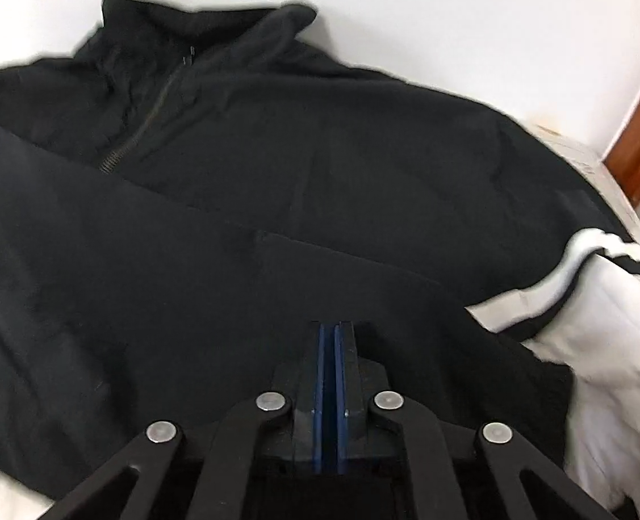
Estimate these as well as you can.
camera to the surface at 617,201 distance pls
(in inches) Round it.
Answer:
It's roughly 10 inches from the lens.
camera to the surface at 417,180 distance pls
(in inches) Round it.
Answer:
It's roughly 8 inches from the lens.
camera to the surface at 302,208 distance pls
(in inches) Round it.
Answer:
It's roughly 7 inches from the lens.
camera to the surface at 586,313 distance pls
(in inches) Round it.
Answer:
It's roughly 5 inches from the lens.
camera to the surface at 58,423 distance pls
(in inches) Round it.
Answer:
It's roughly 4 inches from the lens.
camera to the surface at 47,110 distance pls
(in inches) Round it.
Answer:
It's roughly 8 inches from the lens.
